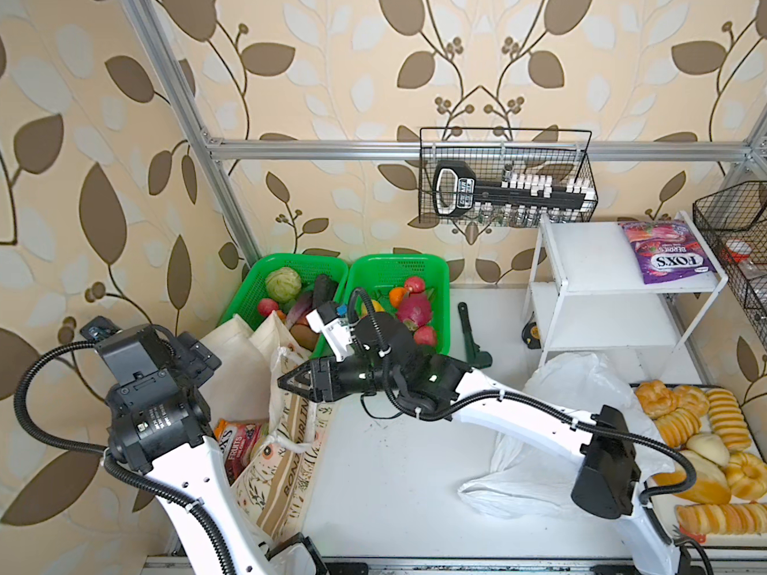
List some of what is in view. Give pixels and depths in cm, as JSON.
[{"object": "green cabbage", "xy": [283, 284], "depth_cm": 111.9}, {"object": "purple Fox's candy bag", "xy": [666, 250], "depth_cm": 78.8}, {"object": "black yellow tape measure", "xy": [529, 338], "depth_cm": 107.3}, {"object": "black tool set", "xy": [456, 189], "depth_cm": 84.9}]
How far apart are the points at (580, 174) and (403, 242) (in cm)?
47.1
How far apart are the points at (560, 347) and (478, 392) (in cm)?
39.6
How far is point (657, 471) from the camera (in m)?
0.822
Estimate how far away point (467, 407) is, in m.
0.545
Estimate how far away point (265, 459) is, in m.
0.695
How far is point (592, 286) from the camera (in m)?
0.764
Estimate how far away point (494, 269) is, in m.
1.218
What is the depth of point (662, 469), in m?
0.828
